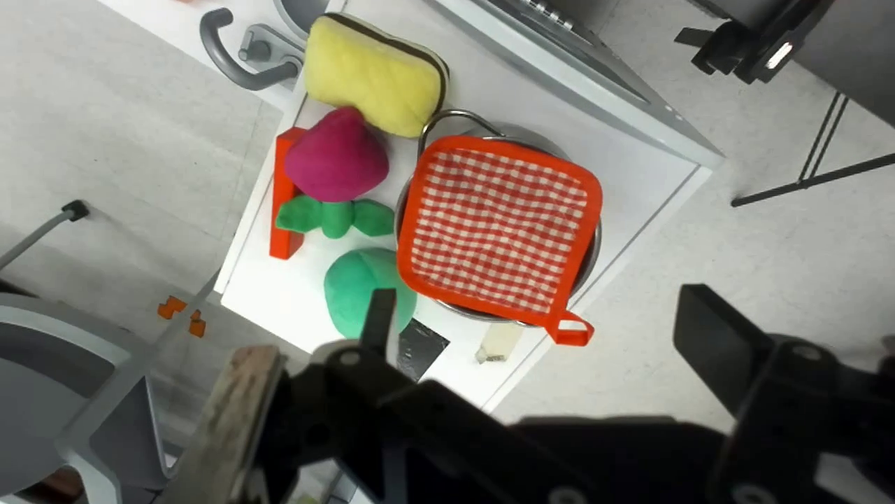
The pot holder at (500, 227) from the green ball at (357, 279), distance? I need it in centimetres. -> 10.6
How broad is the pot holder? I need it in centimetres. -> 11.5
Along the viewing direction, how far away is the pot holder? I need it in centimetres. -> 30.4
